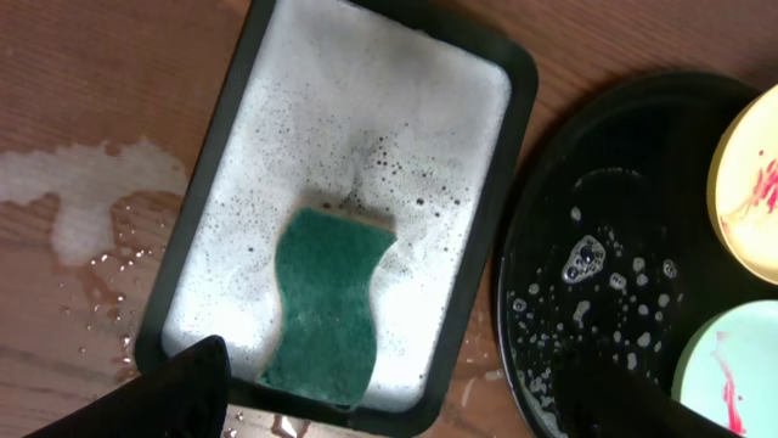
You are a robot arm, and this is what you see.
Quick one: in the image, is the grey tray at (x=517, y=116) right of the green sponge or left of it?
right
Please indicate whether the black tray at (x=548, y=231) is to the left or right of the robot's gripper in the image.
right
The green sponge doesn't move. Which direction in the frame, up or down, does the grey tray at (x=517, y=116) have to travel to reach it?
down
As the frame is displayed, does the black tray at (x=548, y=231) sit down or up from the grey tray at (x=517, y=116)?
down
